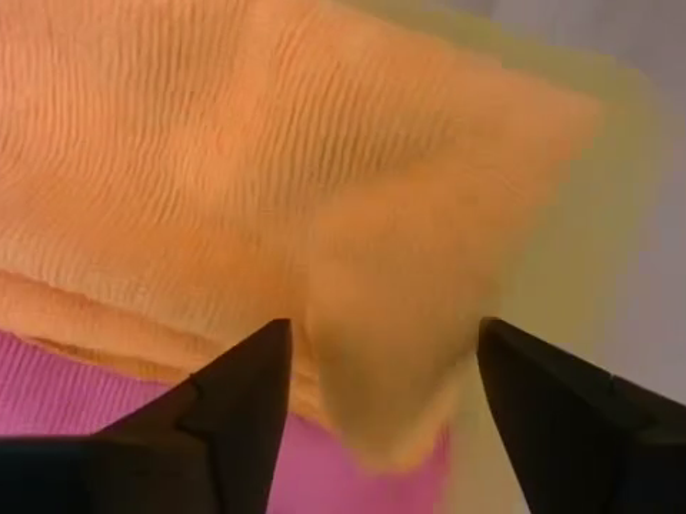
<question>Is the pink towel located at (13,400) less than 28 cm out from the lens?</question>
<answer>Yes</answer>
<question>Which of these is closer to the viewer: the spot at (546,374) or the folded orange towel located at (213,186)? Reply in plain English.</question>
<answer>Between the spot at (546,374) and the folded orange towel located at (213,186), the one closer to the camera is the spot at (546,374).</answer>
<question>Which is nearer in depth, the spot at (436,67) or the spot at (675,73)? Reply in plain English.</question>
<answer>Comparing the spot at (436,67) with the spot at (675,73), the nearer to the camera is the spot at (436,67).</answer>
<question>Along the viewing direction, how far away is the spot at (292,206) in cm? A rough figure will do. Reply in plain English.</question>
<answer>The distance between the lens and the spot at (292,206) is 13 cm.</answer>
